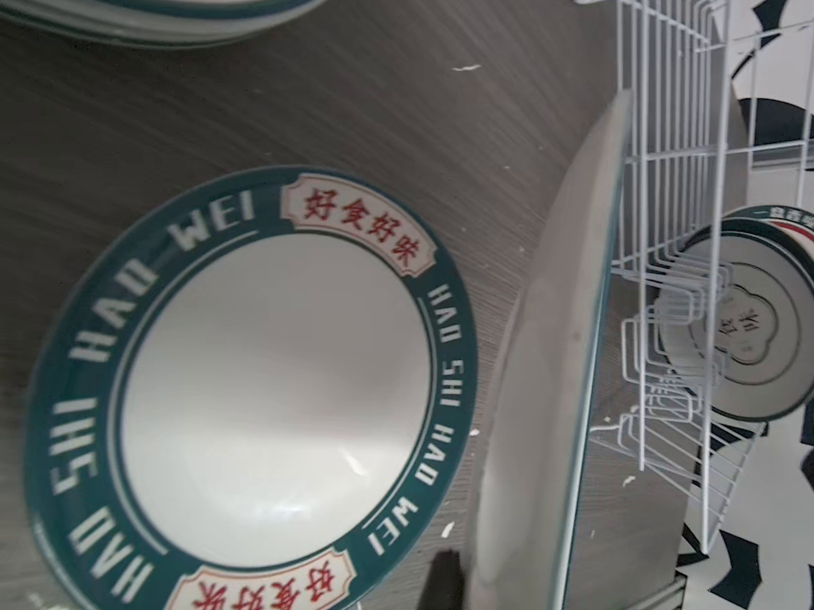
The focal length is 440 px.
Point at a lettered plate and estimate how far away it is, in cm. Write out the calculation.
Position in the image: (254, 383)
Opposite edges: (74, 291), (422, 531)
Size in pixels = sqrt((422 - 74)^2 + (531 - 291)^2) = 423 px
Physical size ≈ 16.4 cm
Depth = focal length * physical size / size in pixels = 440 * 16.4 / 423 = 17.1 cm
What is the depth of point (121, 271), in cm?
12.4
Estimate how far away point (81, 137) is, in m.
0.14
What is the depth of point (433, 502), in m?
0.22
